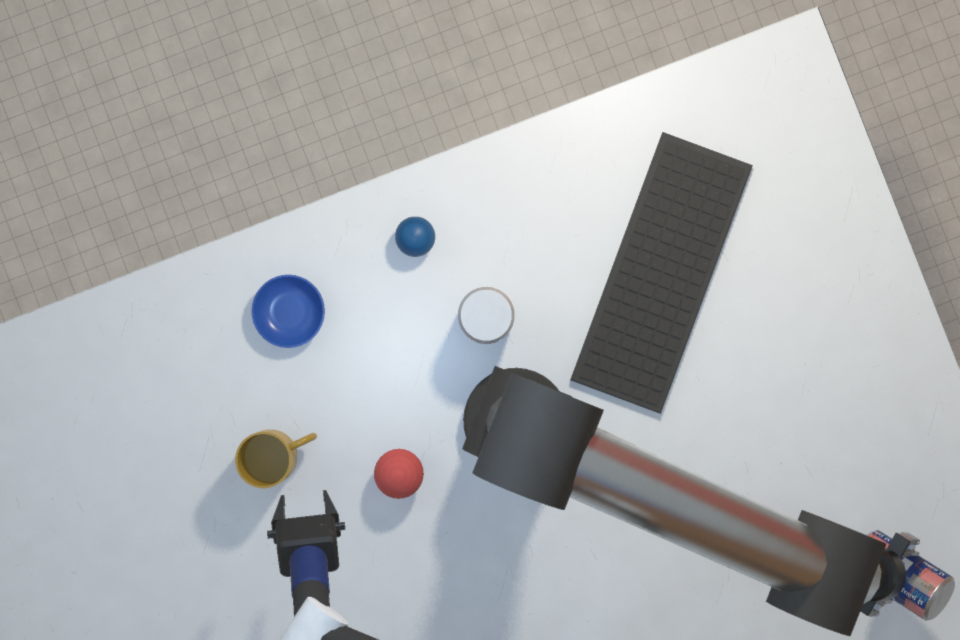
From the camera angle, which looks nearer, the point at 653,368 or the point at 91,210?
the point at 653,368

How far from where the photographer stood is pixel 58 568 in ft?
8.518

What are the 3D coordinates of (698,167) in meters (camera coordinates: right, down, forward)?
(0.294, -0.205, 2.588)

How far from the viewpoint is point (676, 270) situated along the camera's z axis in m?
2.586

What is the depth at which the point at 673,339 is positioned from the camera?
2584mm

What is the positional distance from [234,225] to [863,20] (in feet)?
4.004

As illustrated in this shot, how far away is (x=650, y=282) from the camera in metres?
2.588

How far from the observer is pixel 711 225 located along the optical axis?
258.7 cm

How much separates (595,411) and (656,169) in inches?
24.56

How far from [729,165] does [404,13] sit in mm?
1131

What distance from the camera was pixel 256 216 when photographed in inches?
139.52

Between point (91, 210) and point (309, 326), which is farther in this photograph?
point (91, 210)

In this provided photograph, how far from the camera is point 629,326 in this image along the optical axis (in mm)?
2584

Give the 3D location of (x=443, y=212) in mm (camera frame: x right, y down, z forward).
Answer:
(-49, -146, 2604)

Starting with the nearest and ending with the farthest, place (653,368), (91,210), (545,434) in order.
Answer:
1. (545,434)
2. (653,368)
3. (91,210)

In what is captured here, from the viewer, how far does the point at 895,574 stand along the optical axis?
7.779 feet

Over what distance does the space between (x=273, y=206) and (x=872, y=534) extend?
146.4 centimetres
